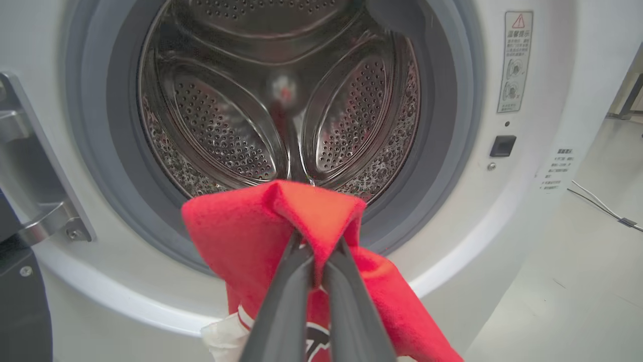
Operator: What's the depth to the point at (101, 302)? Tell me briefly.
Robot: It's roughly 225mm from the lens.
Operator: Estimate the distance between the camera and the point at (431, 41). Tell me briefly.
Robot: Maybe 182mm.
Operator: What is the depth value of the point at (561, 43)? Tell me briefly.
Robot: Its depth is about 176mm.
Operator: What's the length of the vector from the point at (561, 43) to the point at (431, 41)? Tell me briefly.
Robot: 101mm
Operator: Does the gap between the lens and the point at (471, 238) exceed 100mm? Reply YES or NO.
Robot: YES.
Operator: If I'm looking through this camera, how far away is the point at (490, 194)? Tell me briefly.
Robot: It's roughly 255mm from the lens.
